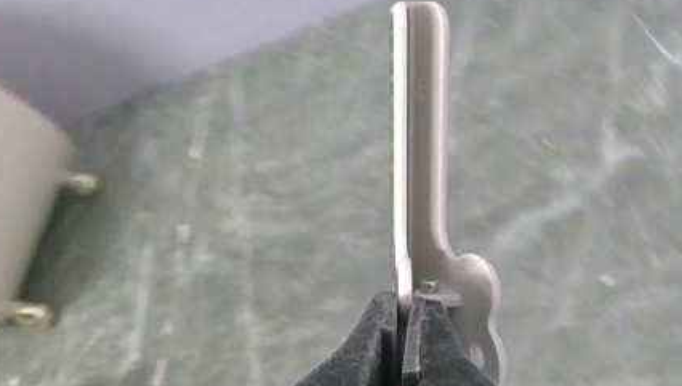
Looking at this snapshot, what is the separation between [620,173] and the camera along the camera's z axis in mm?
383

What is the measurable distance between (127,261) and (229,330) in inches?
5.85

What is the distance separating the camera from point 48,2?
0.61 meters

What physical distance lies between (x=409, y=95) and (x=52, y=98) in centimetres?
64.5

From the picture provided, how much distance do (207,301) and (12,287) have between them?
18.3cm

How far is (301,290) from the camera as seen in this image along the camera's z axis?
19.05 inches

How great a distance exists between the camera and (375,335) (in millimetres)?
121

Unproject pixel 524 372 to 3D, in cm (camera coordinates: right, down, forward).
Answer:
(10.0, 9.8, 36.5)

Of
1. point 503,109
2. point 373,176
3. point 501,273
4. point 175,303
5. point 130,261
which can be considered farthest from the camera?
point 130,261

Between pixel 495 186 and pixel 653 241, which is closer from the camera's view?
pixel 653 241

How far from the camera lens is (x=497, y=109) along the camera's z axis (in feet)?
1.49

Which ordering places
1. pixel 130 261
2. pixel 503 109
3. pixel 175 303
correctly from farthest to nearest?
1. pixel 130 261
2. pixel 175 303
3. pixel 503 109

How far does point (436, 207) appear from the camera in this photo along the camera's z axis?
169mm

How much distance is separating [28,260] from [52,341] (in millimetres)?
73

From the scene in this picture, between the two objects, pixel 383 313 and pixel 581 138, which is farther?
pixel 581 138

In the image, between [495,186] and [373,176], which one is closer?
[495,186]

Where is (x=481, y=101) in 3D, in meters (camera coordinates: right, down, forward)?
(0.095, -0.061, 0.463)

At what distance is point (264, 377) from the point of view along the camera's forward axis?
0.47 m

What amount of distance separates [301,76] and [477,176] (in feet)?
0.67

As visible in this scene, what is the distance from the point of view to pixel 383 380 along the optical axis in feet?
0.34

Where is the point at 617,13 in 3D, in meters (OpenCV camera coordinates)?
(0.177, -0.115, 0.431)

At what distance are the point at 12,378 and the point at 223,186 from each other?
10.07 inches

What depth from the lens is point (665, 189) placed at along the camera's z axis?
0.36m
